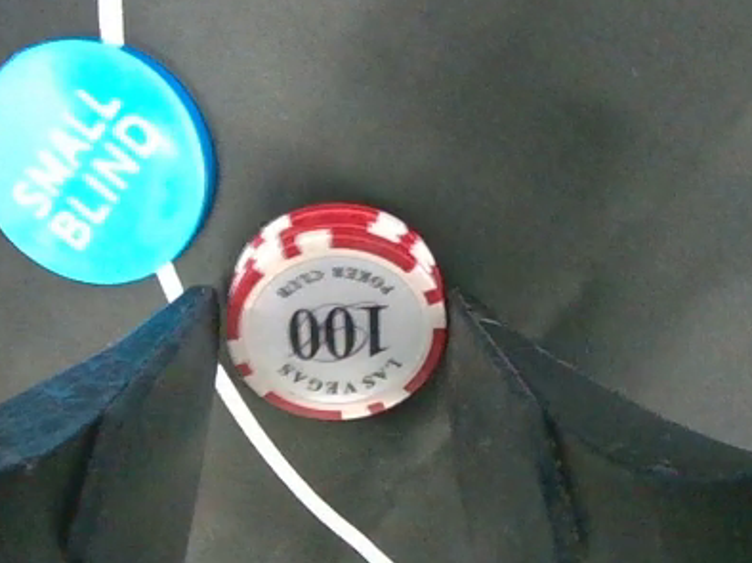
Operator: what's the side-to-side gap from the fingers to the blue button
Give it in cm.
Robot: 4.7 cm to the left
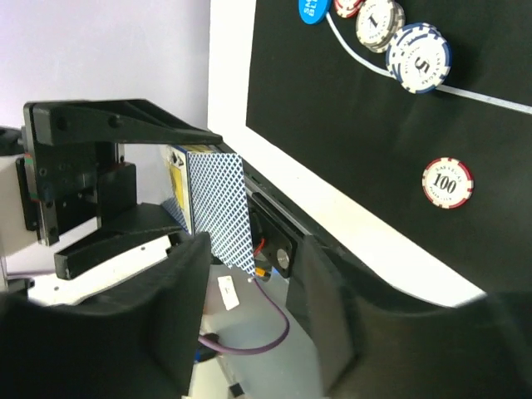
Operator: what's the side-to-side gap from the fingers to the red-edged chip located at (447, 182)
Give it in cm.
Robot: 14.5 cm to the right
